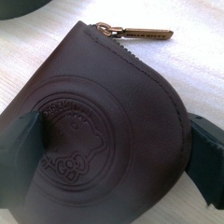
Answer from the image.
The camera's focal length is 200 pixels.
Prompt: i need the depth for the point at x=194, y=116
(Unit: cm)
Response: 10.2 cm

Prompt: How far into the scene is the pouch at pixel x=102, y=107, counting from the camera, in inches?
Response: 3.7 in

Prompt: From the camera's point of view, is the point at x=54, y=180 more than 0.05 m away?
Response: yes

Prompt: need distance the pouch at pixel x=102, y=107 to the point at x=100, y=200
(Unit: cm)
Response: 4.5 cm

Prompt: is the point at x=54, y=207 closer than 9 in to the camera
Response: yes

